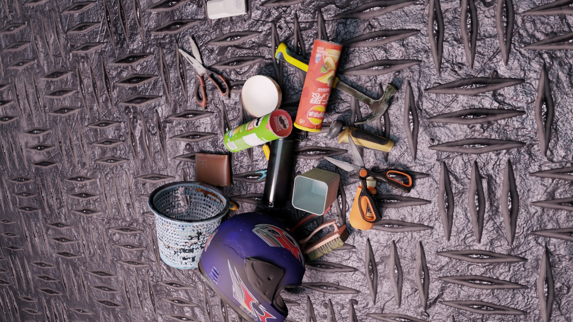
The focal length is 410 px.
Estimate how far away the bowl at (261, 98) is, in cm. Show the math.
Edges: (258, 74), (258, 117)
Actual size parallel to the image plane ~ 11.4 cm
Size in pixels = 117 - 74 = 43 px
Distance = focal length * actual size / size in pixels = 410 * 11.4 / 43 = 108.7 cm
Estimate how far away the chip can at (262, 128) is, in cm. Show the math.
Edges: (223, 142), (291, 119)
Actual size parallel to the image plane ~ 19.0 cm
Size in pixels = sqrt((291 - 223)**2 + (142 - 119)**2) = 72 px
Distance = focal length * actual size / size in pixels = 410 * 19.0 / 72 = 108.2 cm
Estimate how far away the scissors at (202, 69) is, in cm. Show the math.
Edges: (189, 38), (230, 88)
Actual size parallel to the image plane ~ 19.3 cm
Size in pixels = sqrt((230 - 189)**2 + (88 - 38)**2) = 65 px
Distance = focal length * actual size / size in pixels = 410 * 19.3 / 65 = 121.7 cm
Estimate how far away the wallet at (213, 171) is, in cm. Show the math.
Edges: (195, 169), (230, 169)
Actual size parallel to the image plane ~ 10.9 cm
Size in pixels = 230 - 195 = 35 px
Distance = focal length * actual size / size in pixels = 410 * 10.9 / 35 = 127.7 cm
